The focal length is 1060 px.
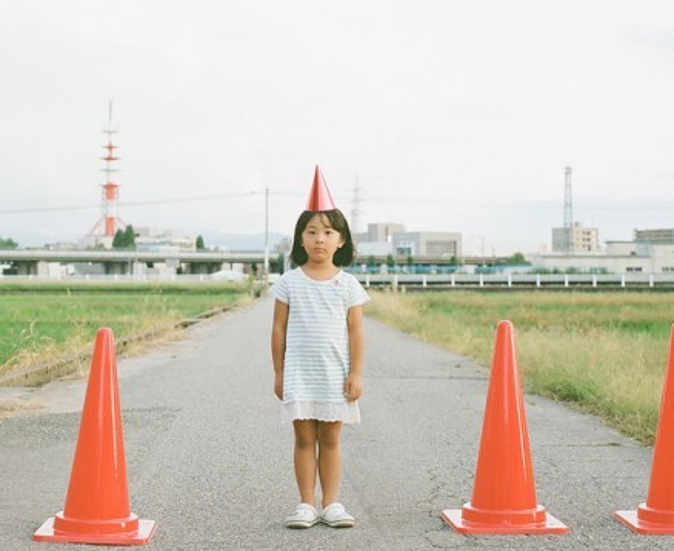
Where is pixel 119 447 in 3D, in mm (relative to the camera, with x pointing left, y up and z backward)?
(1040, -820, -5031)

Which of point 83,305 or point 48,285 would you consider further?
point 48,285

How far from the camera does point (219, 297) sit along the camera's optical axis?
171 feet

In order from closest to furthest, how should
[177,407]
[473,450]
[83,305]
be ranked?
[473,450] < [177,407] < [83,305]

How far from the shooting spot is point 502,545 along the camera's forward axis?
4.91 metres

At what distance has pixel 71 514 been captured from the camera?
16.3ft

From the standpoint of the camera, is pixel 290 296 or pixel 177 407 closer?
pixel 290 296

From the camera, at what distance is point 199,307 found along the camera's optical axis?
3825 cm

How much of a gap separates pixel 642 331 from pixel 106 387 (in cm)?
2028

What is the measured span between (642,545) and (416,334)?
19.1 m

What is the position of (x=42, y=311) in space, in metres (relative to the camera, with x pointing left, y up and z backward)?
(8.57, -1.06, -30.45)

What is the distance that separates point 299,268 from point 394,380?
26.1 ft

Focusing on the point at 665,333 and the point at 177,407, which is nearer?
the point at 177,407

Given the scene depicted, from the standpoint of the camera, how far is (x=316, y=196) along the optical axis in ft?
17.5

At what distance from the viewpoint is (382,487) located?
6.32 m

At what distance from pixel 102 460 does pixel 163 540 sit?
47 centimetres

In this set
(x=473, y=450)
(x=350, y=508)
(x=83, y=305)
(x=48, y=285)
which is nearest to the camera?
(x=350, y=508)

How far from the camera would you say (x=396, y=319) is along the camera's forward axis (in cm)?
3017

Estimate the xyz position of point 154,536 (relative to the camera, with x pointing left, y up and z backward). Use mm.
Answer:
(862, -1233, -4997)

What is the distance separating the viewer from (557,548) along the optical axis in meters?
4.83

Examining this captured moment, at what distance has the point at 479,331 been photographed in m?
22.9

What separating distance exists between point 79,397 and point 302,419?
6.24 metres

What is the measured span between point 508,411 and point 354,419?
30.6 inches
